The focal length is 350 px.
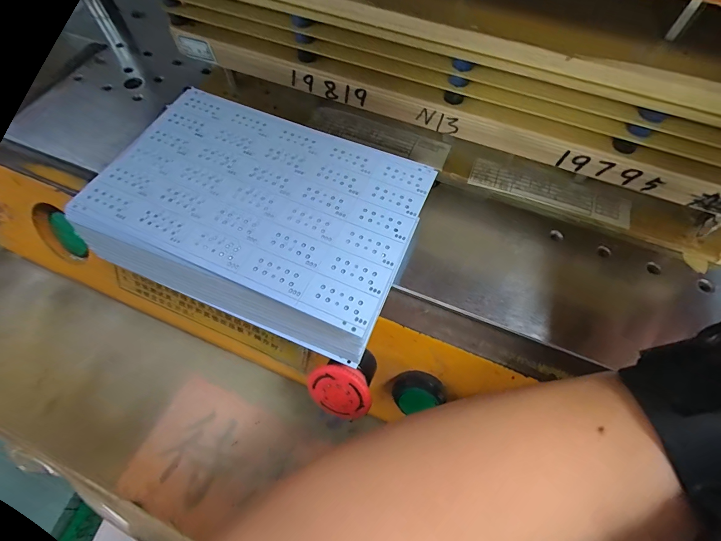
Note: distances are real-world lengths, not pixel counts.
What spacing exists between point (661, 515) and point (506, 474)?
4.1 cm

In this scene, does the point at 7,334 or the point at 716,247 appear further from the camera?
the point at 7,334

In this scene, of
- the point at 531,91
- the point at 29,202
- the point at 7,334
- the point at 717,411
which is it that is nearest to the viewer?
the point at 717,411

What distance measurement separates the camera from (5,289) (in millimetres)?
294

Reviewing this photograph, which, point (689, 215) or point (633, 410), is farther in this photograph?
point (689, 215)

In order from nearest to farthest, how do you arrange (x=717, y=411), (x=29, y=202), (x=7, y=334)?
1. (x=717, y=411)
2. (x=29, y=202)
3. (x=7, y=334)

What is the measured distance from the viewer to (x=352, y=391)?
0.627 feet

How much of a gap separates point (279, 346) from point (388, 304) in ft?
0.277

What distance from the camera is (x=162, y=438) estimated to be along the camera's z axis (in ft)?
0.800

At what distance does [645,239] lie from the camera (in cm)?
22.3

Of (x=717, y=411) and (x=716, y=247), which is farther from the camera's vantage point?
(x=716, y=247)

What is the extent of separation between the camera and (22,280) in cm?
29.6

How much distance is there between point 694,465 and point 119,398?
1.051 ft

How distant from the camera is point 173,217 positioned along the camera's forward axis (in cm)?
17.6

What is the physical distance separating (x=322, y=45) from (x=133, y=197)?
0.440 feet

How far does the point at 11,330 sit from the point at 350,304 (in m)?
0.308

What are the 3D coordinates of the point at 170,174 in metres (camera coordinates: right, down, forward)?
(-0.102, -0.051, 0.188)

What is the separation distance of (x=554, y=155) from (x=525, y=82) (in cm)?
4.6

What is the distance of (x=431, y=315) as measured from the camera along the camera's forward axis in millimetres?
198

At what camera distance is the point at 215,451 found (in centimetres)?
23.9

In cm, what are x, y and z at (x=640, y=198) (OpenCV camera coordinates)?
(18.7, -4.8, 23.3)

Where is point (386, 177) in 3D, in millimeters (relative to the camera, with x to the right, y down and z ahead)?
(14, -52, 194)

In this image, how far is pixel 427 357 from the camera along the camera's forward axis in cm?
20.3
